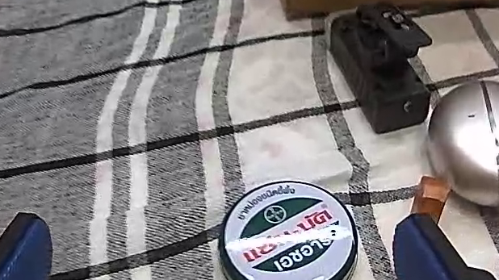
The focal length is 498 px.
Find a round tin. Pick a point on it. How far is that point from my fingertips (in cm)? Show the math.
Where the fingertips would meet: at (220, 216), depth ≈ 13.1 cm
Round tin: at (290, 258), depth ≈ 15.6 cm
Forward = object depth - fingertip depth = 15.6 - 13.1 = 2.5 cm
Right of the fingertips ≈ 2.3 cm
Down from the fingertips ≈ 2.2 cm
Straight-line distance = √(forward² + right² + down²) = √(2.5² + 2.3² + 2.2²) = 4.0 cm
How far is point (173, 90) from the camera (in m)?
0.249
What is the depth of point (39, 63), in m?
0.274
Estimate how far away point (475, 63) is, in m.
0.245
